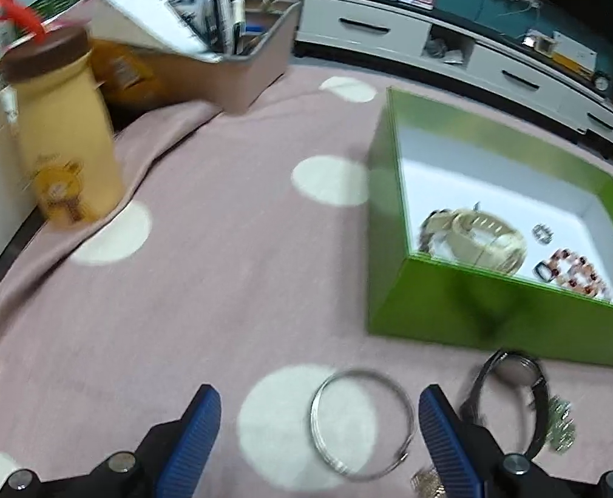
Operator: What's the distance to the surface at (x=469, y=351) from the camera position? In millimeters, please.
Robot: about 221 mm
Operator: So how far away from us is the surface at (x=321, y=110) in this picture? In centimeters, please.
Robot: about 40.2 cm
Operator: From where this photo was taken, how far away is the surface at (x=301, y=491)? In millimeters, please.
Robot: about 153 mm
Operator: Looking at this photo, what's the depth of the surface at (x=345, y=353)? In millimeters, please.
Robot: about 209 mm
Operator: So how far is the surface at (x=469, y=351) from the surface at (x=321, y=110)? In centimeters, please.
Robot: about 30.0 cm
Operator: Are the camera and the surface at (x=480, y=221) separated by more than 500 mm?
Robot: no
